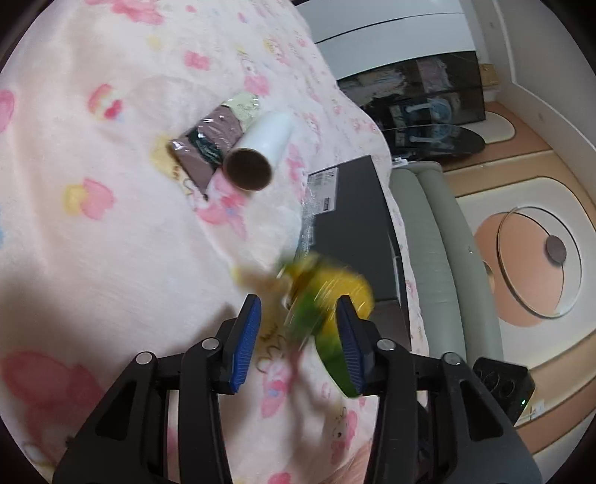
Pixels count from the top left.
Q: From the viewpoint of this shot, is the surface at <370, 217> under 200 millimeters away?
(1) Yes
(2) No
A: 2
Q: depth check: the surface at <425, 159> vs the surface at <433, 372>, which is farther
(1) the surface at <425, 159>
(2) the surface at <433, 372>
A: 1
Q: For the surface at <452, 209> and the surface at <381, 75>, whose distance to the camera is larger?
(1) the surface at <381, 75>
(2) the surface at <452, 209>
A: 1
Q: What depth does the camera see the surface at <173, 350> at?
(1) 171 millimeters
(2) 94 millimeters
A: 2
Q: depth from camera for the surface at <255, 361>
(1) 51 millimeters
(2) 148 millimeters
(3) 30 millimeters
(4) 87 millimeters
A: 2
